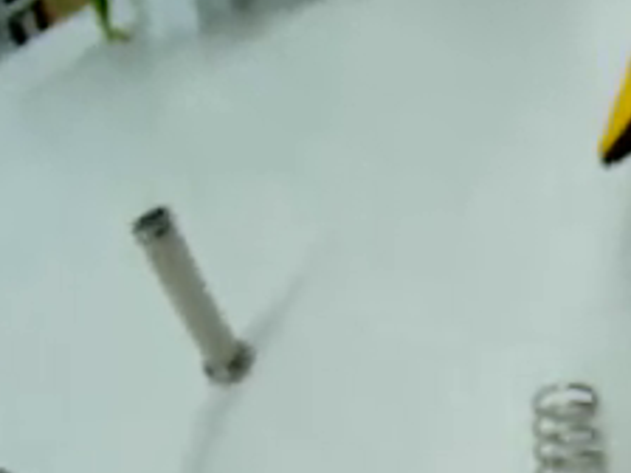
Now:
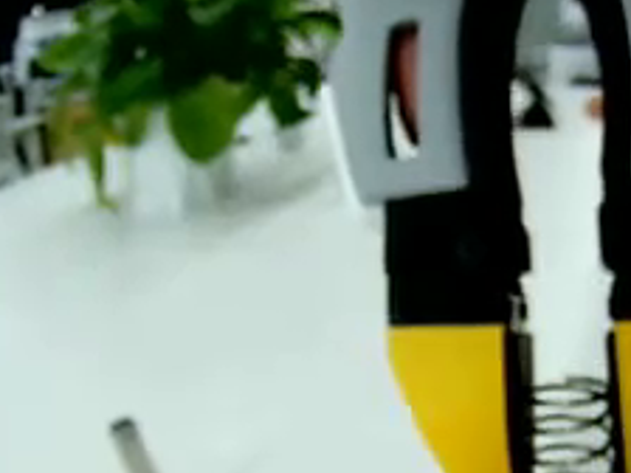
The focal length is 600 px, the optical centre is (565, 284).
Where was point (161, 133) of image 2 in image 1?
out of view
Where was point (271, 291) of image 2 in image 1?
[312, 80]
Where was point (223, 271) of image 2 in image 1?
[254, 71]
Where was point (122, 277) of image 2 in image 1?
[139, 100]
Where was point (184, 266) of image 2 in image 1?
[208, 75]
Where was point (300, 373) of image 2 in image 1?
[360, 154]
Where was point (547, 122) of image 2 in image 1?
out of view
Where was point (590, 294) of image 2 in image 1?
out of view
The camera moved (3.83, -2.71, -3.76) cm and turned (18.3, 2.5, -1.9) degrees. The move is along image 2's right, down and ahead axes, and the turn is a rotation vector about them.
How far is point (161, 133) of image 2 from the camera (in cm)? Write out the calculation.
Match in image 1: out of view, so can't triangulate
Depth ≈ 49.6 cm
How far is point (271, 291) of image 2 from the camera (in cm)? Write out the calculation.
Match in image 1: (312, 80)
Lens distortion: too large to triangulate
Depth ≈ 39.0 cm
